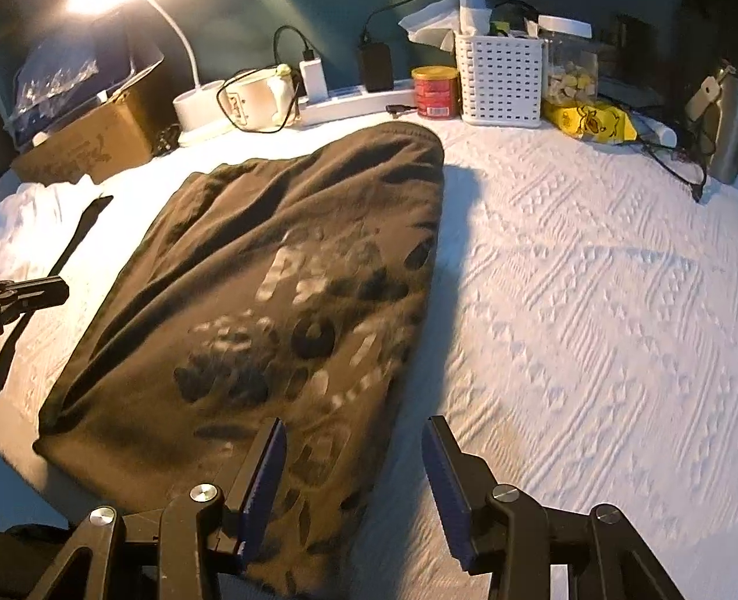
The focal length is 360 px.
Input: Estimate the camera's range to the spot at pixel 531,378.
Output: 17.2cm
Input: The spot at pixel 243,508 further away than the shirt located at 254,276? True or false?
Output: false
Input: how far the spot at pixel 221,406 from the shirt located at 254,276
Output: 8.6cm
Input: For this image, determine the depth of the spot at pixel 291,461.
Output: 14.8cm
